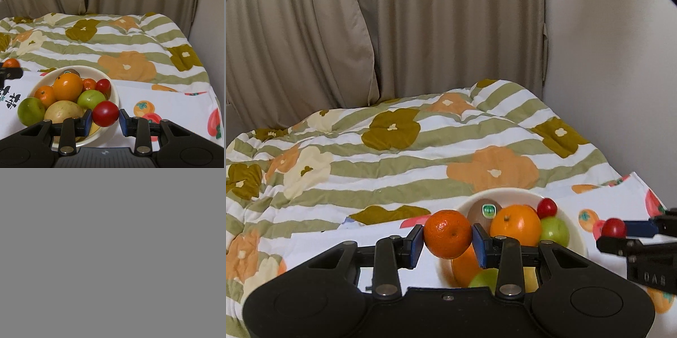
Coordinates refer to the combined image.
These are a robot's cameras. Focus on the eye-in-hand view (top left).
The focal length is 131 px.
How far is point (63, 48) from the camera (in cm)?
74.8
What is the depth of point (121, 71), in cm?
58.2
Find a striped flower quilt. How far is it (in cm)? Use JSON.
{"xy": [102, 40], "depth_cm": 72.9}
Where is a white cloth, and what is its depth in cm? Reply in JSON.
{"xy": [172, 106], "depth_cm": 26.0}
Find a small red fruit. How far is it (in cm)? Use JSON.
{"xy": [105, 114], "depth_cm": 12.9}
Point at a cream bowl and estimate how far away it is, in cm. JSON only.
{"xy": [114, 97], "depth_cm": 25.1}
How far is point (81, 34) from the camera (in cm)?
81.4
